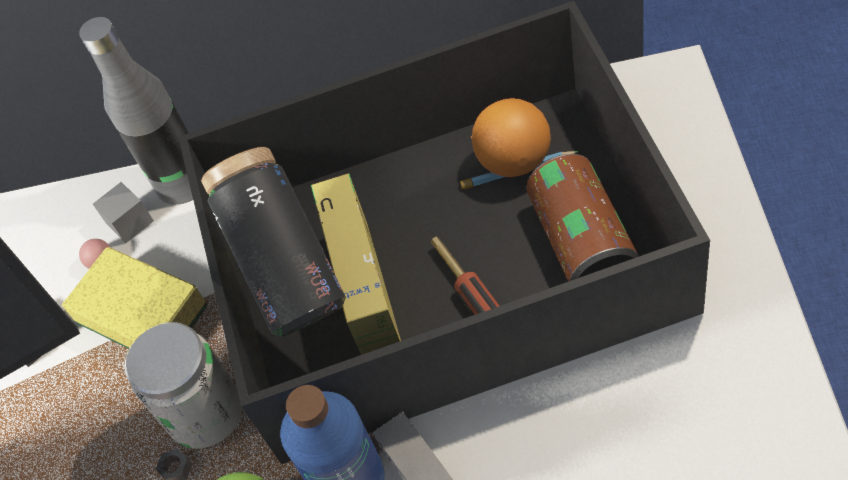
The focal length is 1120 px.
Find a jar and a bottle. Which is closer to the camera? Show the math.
Jar: at (183, 385), depth ≈ 92.3 cm
Bottle: at (140, 112), depth ≈ 106.1 cm
Depths: 92.3 < 106.1
Closer: jar
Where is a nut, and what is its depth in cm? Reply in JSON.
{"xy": [168, 460], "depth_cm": 100.2}
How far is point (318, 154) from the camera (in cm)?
113.0
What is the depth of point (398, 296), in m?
1.064
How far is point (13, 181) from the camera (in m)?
1.645
